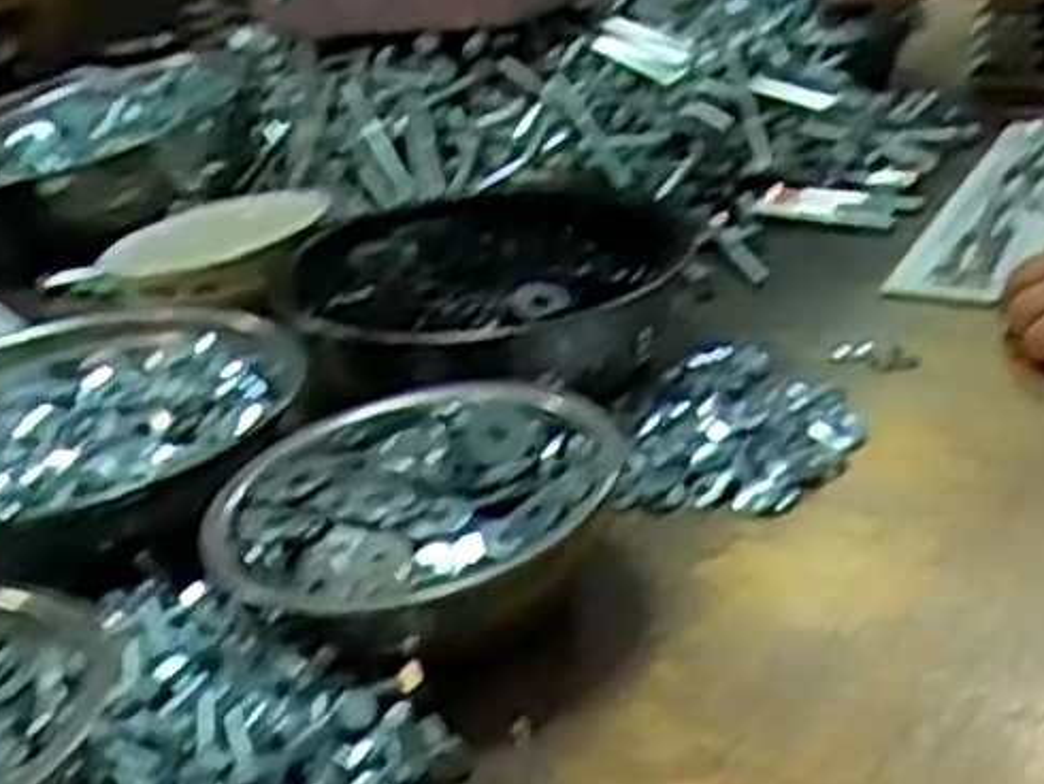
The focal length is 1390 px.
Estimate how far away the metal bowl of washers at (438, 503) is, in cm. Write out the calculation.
Opposite edges: (205, 576), (625, 436)
True size ≈ 19.5 cm
Size in pixels = √((625 - 205)² + (576 - 436)²) = 443 px
Distance = focal length × true size / size in pixels = 1390 × 19.5 / 443 = 61.2 cm
